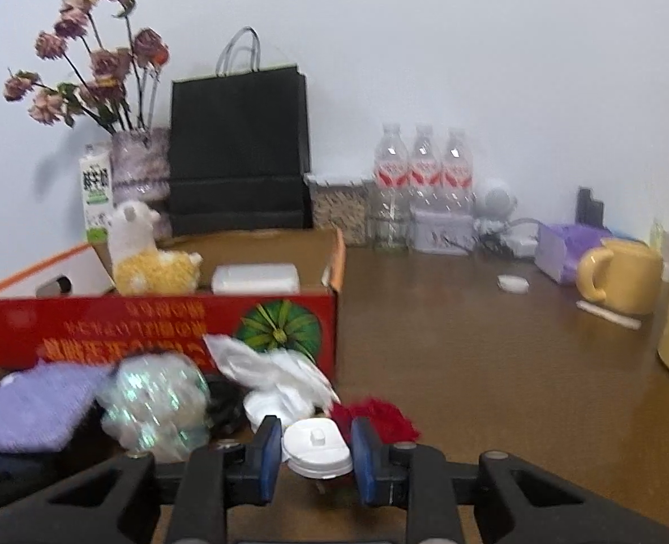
* **the point at <431, 116> or the point at <368, 357> farther away:** the point at <431, 116>
* **depth to the point at <253, 414>:** 0.232 metres
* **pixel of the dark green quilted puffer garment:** can't see any dark green quilted puffer garment
